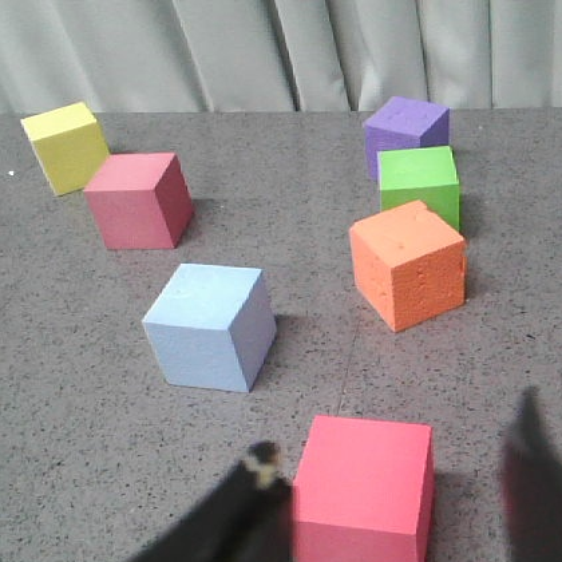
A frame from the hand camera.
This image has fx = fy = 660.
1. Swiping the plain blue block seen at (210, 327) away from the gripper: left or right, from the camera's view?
left
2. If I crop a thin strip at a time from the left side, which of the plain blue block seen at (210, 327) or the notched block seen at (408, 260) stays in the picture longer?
the notched block
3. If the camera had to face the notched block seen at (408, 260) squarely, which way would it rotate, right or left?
right
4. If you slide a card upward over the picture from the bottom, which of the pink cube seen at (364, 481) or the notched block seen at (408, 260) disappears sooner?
the pink cube
